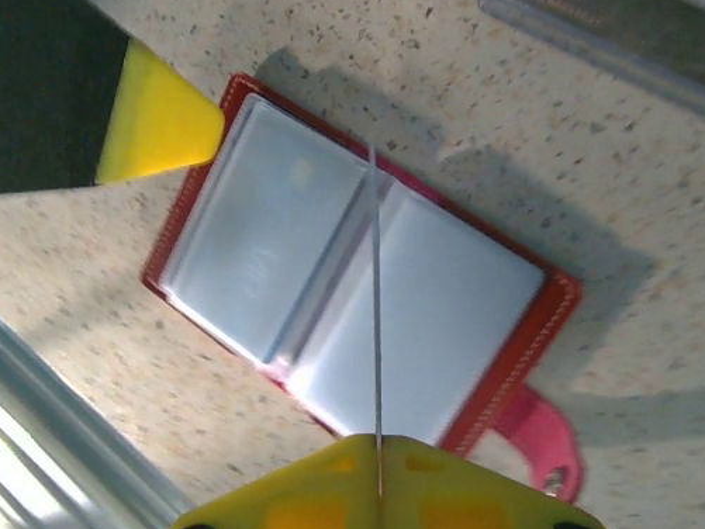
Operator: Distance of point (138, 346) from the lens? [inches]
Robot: ~10.4 inches.
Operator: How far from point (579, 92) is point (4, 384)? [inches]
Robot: ~12.6 inches.
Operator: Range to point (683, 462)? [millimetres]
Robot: ~174 millimetres.
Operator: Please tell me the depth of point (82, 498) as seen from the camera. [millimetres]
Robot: ~284 millimetres.
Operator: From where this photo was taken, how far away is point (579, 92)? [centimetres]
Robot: ~17.7 centimetres.
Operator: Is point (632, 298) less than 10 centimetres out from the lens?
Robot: No.
